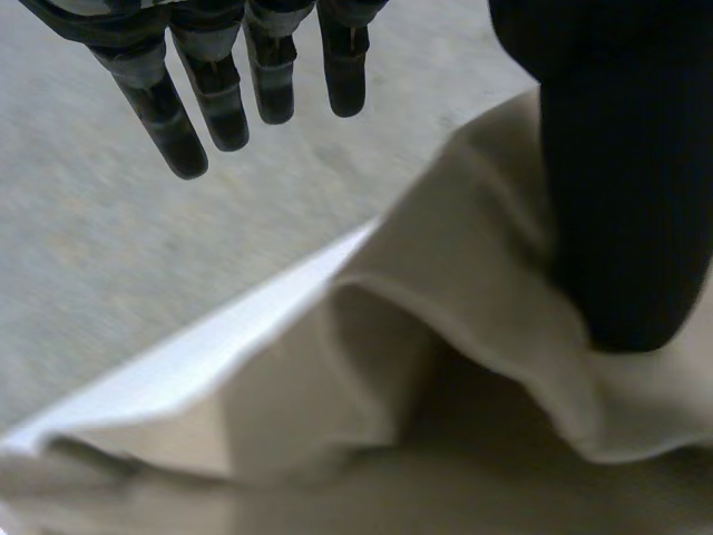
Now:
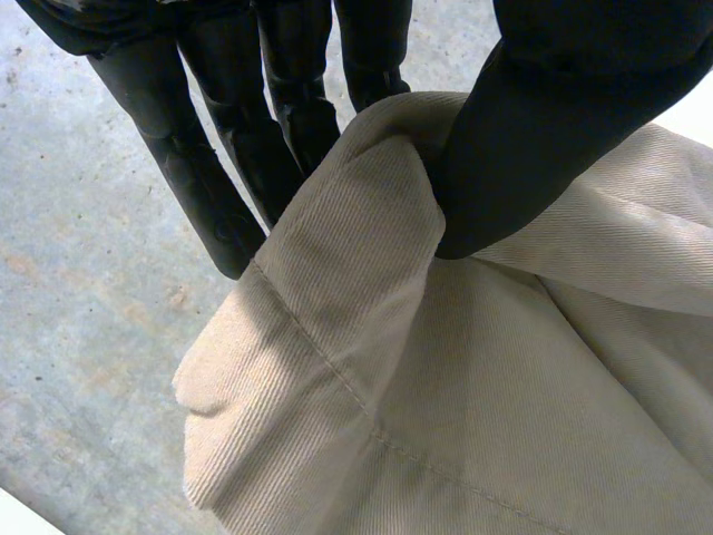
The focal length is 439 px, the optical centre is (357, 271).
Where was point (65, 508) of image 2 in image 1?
out of view
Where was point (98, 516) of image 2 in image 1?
out of view
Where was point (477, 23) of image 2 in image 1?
out of view
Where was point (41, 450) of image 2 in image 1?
out of view
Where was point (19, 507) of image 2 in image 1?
out of view
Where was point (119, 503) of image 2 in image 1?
out of view
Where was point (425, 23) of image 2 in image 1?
out of view
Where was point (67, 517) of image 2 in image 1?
out of view
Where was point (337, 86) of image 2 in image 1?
out of view
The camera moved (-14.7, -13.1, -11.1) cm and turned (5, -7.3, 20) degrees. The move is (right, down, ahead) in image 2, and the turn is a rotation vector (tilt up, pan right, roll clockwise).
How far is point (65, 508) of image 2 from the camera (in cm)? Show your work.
In image 1: out of view, so can't triangulate
Depth by eye ≈ 58.2 cm
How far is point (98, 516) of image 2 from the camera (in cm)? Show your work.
In image 1: out of view, so can't triangulate
Depth by eye ≈ 59.0 cm
